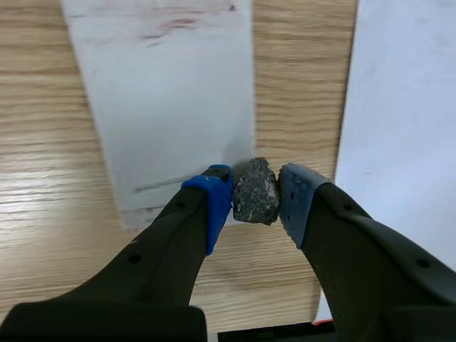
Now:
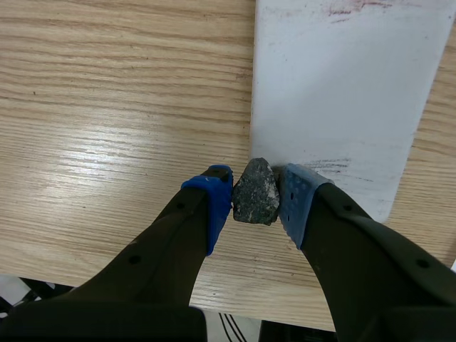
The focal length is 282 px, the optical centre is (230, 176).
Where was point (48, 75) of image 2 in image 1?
out of view
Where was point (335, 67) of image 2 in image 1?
[164, 86]
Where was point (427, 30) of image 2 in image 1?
[232, 46]
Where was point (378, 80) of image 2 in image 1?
[206, 93]
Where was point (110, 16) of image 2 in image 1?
out of view
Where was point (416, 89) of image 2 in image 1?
[240, 97]
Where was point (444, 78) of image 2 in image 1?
[269, 83]
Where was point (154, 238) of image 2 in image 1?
on the gripper
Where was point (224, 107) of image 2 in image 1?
[76, 137]
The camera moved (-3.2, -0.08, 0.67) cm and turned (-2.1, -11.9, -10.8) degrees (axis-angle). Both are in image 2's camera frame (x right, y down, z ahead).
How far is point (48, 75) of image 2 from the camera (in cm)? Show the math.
Same point in image 1: out of view, so can't triangulate
Depth ~ 12.6 cm
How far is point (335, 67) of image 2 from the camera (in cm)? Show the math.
Same point in image 1: (164, 86)
Lens distortion: small
With the camera's turn undone = (164, 86) rotated by (2.1, 11.9, 10.8) degrees = (242, 71)
Shift in x = 242 - 335 = -93 px
Pixels from centre = 242 - 230 = 12 px
Depth = (focal length * move right - pixels from centre * move ahead) / shift = (282 * (-3.2) - 12 * 0.67) / (-93) = (-902.4 - 8.04) / (-93) = -910.44 / (-93) = 9.8 cm
